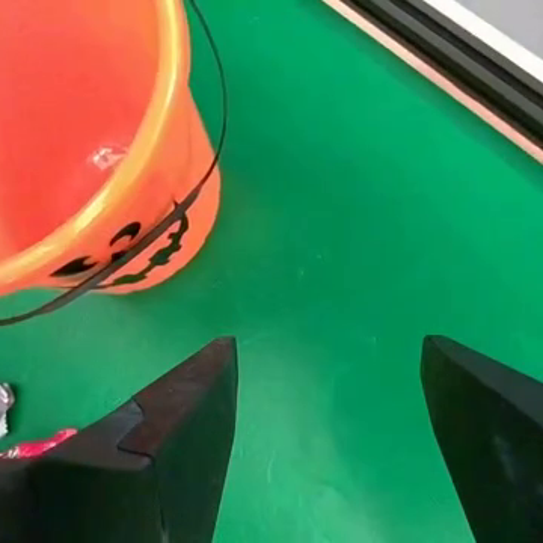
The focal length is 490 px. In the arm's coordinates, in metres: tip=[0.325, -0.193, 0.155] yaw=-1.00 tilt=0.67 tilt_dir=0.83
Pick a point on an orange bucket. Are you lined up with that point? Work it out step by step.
Orange bucket: pixel (6, 148)
Going straight down, the gripper lands at: (373, 389)
Gap right in the image ≈ -0.186 m
Gap up in the image ≈ 0.125 m
Image right, in the arm's axes = (cos(yaw), sin(yaw)) = (cos(-1.00), sin(-1.00)) = (0.540, -0.841)
Image up, in the arm's axes = (-sin(yaw), cos(yaw)) = (0.841, 0.540)
Move = gap right × image right + gap up × image up = -0.186 × (0.540, -0.841) + 0.125 × (0.841, 0.540) = (0.005, 0.224) m
New position = tip + move = (0.325, -0.193) + (0.005, 0.224) = (0.330, 0.031) m
Length of the move = √(0.005² + 0.224²) = 0.224 m
Lined up (within 0.02 m)? 0.224 ≥ 0.02, so no
